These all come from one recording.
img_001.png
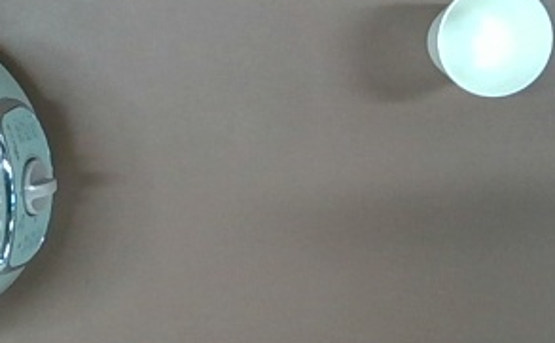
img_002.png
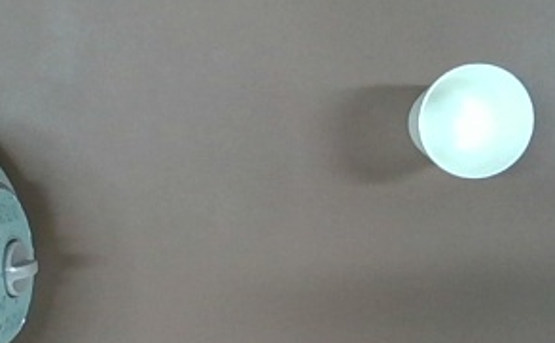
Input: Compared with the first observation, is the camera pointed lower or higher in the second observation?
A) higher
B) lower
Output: A
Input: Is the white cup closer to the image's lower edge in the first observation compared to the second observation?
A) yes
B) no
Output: B
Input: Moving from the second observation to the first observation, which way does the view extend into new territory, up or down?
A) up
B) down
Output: B
